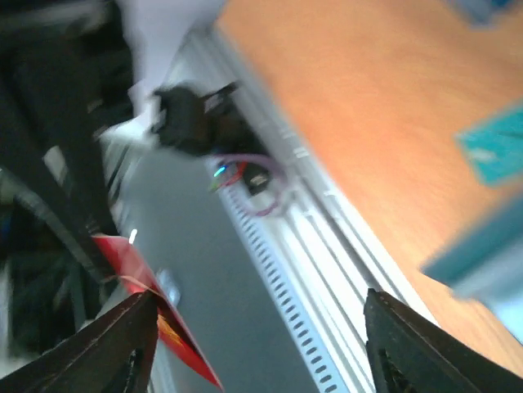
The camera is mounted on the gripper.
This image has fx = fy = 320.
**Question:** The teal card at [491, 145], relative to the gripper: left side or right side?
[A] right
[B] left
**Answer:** A

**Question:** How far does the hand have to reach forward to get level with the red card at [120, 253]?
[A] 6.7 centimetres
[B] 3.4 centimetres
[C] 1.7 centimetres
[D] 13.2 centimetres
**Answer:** C

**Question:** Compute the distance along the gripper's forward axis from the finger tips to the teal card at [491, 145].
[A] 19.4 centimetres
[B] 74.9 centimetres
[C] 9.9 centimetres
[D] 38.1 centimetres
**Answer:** A

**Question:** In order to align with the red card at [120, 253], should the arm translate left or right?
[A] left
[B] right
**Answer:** A

